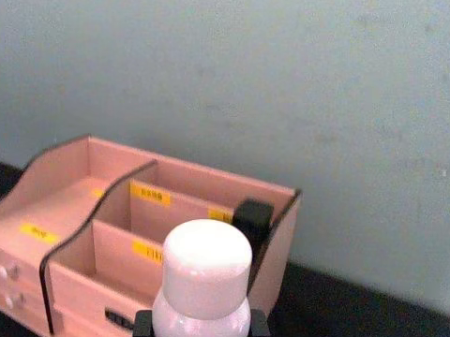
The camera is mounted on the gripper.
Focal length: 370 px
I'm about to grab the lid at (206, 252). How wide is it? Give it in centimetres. 3.2 cm
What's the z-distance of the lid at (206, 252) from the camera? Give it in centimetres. 13.2 cm
